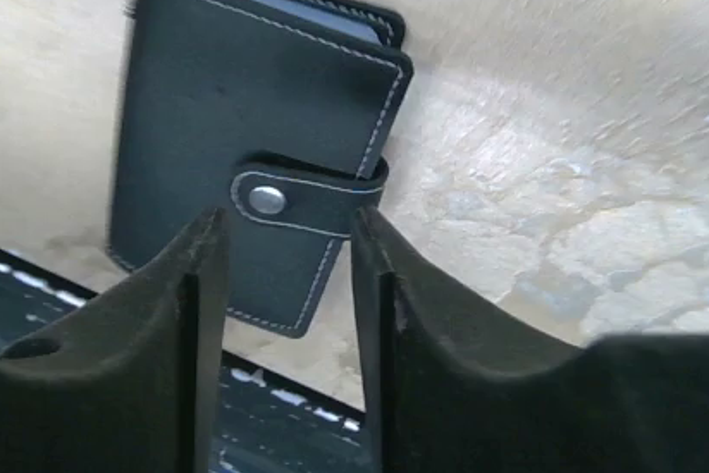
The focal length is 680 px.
(1) How far ahead, along the approach direction, is the card holder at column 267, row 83 from the gripper fingers?
Solution: Around 0.045 m forward.
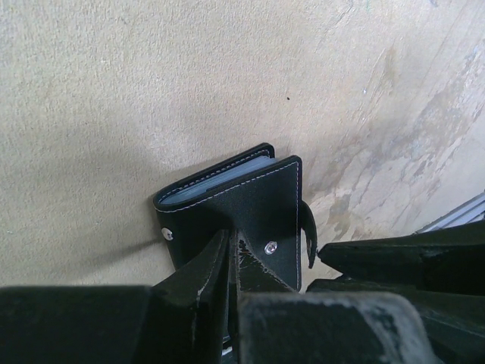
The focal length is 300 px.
(2) How far ahead, along the approach direction, is the card holder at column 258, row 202 from the gripper fingers?
Solution: Around 0.015 m forward.
